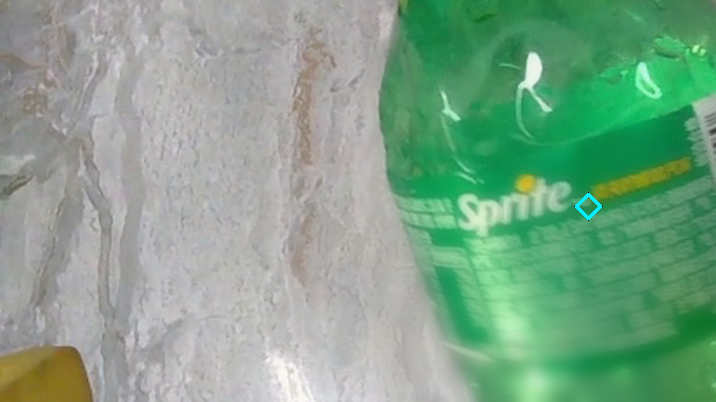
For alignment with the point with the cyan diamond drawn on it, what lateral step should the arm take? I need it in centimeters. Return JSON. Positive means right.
{"right_cm": 2.1}

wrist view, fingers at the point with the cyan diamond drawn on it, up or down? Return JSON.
{"answer": "up"}

